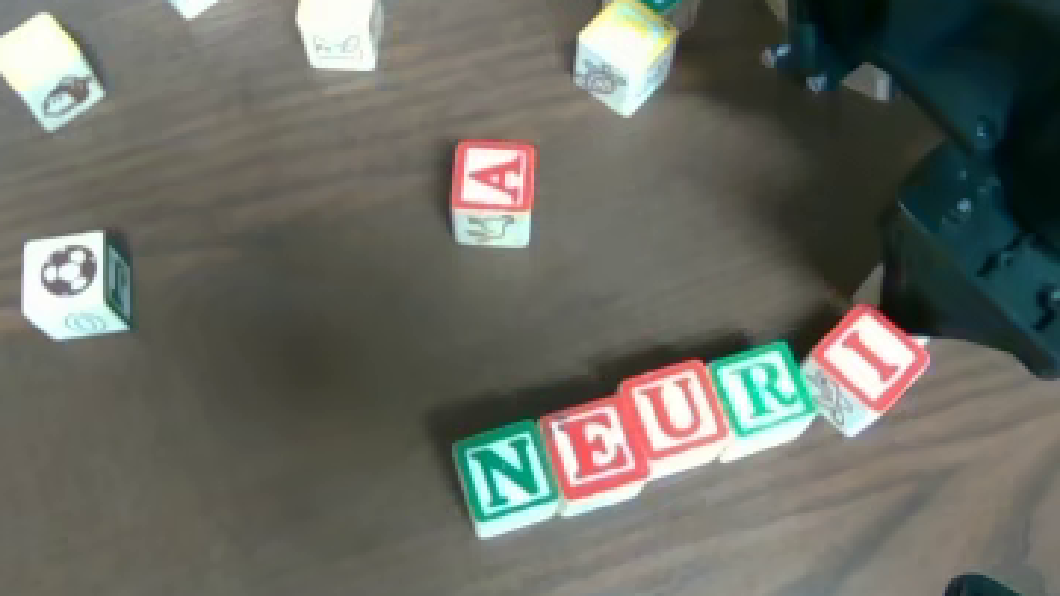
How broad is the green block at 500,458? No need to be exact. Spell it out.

three centimetres

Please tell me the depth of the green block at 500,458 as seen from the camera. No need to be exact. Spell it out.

thirty-two centimetres

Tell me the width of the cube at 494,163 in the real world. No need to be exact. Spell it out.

three centimetres

